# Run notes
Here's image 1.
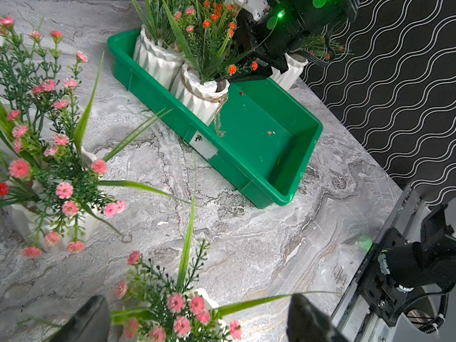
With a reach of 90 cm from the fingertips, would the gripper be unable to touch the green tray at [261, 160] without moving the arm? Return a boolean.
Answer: False
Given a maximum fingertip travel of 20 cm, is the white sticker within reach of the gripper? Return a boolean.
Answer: False
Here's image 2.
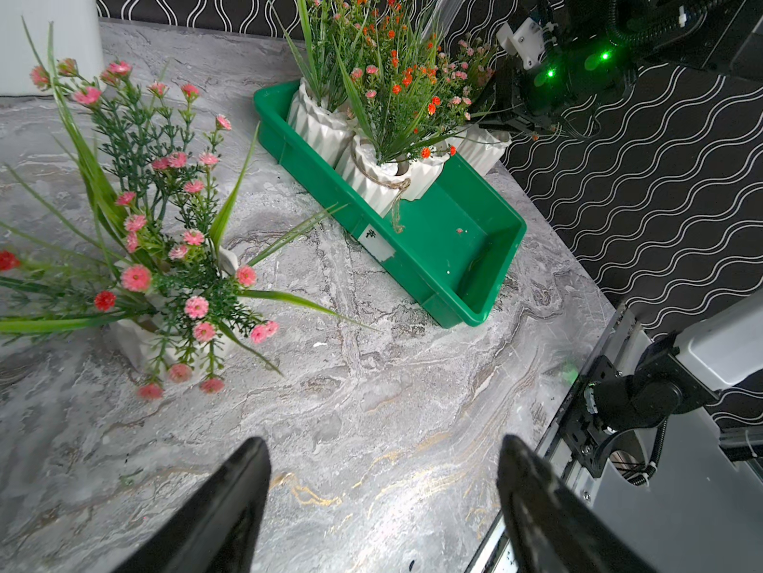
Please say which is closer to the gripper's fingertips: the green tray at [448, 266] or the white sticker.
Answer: The white sticker
